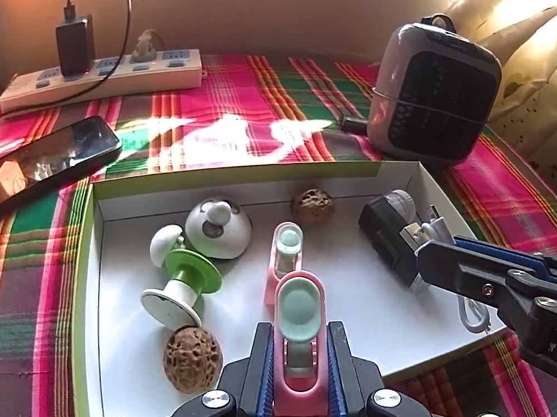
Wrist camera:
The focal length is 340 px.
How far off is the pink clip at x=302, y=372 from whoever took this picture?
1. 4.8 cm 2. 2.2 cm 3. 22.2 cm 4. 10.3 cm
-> 4
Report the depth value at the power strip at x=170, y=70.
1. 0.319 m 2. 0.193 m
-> 1
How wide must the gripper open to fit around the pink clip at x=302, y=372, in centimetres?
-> 1.7 cm
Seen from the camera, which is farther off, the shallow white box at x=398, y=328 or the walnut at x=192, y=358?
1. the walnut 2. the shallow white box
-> 2
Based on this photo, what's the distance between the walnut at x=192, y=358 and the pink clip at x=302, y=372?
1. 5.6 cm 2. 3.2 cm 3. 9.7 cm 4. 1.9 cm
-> 1
